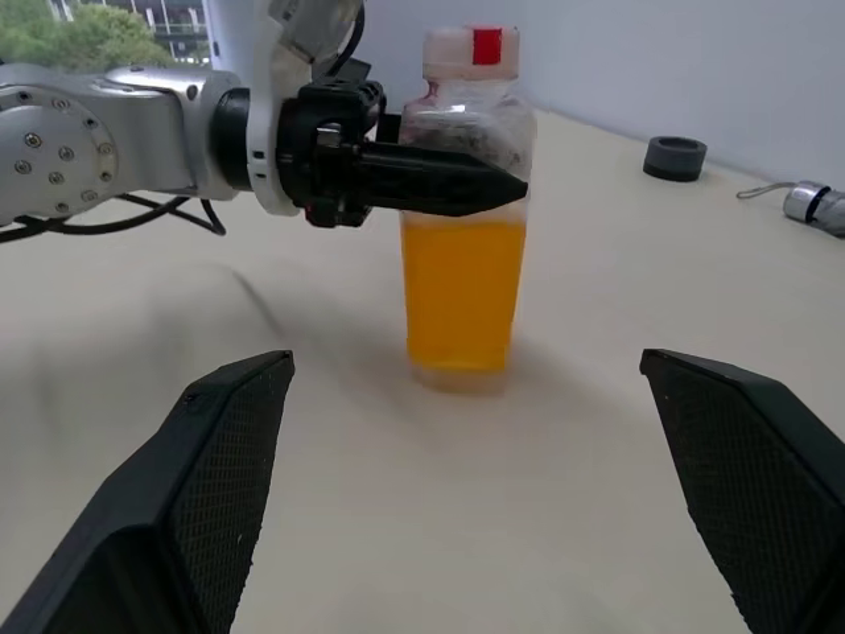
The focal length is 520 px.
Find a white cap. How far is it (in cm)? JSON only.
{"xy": [473, 53], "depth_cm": 23.3}
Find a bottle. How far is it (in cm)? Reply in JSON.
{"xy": [482, 119], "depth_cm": 22.7}
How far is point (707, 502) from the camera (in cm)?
8.2
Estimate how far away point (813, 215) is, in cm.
49.2
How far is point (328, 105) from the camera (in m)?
0.233
